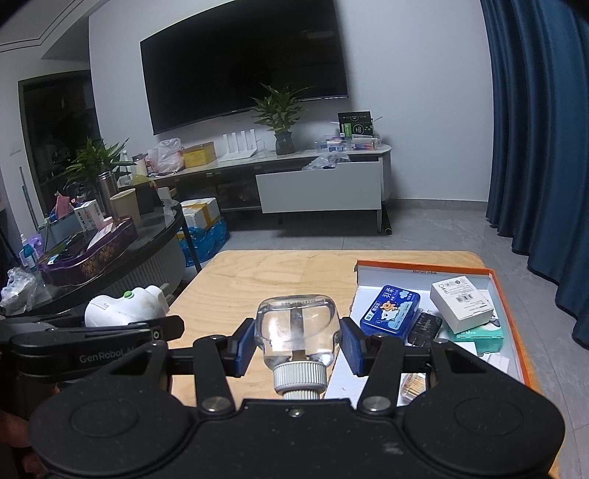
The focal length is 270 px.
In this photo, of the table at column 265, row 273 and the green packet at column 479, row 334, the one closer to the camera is the green packet.
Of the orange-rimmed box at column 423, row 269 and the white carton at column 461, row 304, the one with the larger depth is the orange-rimmed box.
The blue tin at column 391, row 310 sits 33.1 centimeters from the camera.
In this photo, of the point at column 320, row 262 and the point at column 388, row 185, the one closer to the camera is the point at column 320, row 262.
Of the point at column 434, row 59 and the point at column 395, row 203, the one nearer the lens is the point at column 434, row 59.
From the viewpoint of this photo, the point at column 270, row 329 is 12.1 centimeters away.
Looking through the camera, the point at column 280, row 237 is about 148.2 centimeters away.
